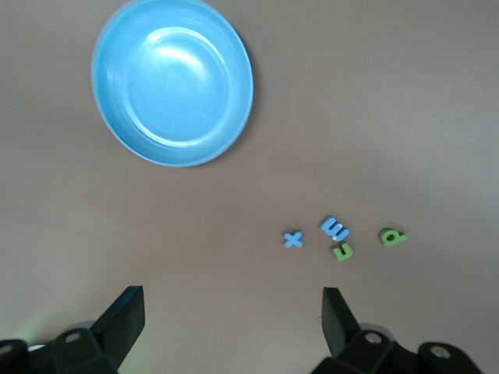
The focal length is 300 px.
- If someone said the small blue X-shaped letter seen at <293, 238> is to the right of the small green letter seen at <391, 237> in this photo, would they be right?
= no
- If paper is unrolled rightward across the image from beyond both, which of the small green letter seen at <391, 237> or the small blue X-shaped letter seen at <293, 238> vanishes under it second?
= the small green letter
